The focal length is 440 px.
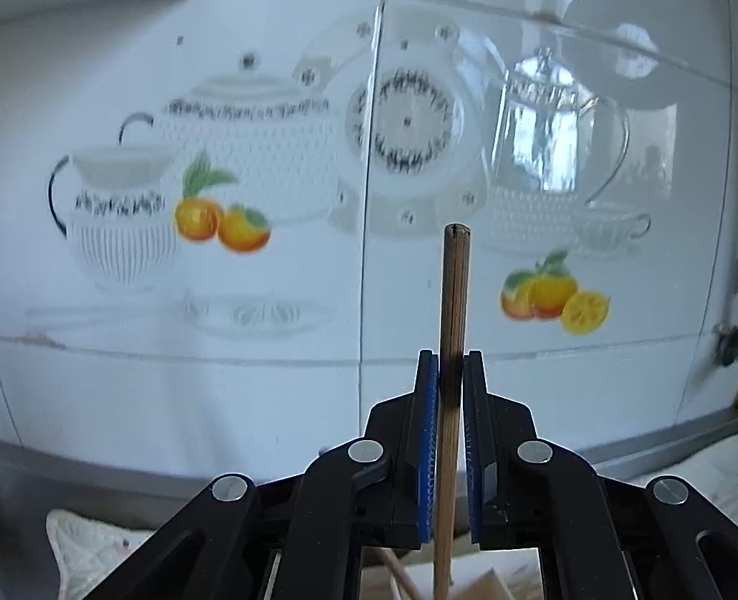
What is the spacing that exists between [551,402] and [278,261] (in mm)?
245

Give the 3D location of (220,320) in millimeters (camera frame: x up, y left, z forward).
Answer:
(-15, 101, 289)

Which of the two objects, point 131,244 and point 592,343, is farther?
point 592,343

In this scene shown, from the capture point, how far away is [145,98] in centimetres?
23.8

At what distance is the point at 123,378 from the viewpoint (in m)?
0.29

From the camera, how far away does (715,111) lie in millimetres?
277

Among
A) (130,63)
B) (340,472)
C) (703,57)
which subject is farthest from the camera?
(703,57)

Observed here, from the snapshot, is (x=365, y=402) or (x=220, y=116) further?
(x=365, y=402)

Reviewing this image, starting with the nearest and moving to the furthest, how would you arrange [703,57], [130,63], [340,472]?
[340,472], [130,63], [703,57]

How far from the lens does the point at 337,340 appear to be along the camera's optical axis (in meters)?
0.30

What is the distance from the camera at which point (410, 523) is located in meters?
0.07

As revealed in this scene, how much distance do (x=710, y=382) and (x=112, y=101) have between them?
60.0cm

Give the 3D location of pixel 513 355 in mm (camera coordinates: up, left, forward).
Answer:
(-44, -109, 323)

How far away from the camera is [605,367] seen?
33.9 cm

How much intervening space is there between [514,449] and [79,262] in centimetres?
30.4

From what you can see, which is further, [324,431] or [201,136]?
[324,431]

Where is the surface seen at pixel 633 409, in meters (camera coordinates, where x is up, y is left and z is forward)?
(-0.113, -0.248, 0.362)

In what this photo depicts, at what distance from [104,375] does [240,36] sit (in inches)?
10.07

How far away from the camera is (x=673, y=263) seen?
31.8 centimetres

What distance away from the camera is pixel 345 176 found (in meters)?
0.27

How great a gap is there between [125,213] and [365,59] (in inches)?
7.31

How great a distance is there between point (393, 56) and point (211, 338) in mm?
220

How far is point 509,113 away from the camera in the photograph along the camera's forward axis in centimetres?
26.6
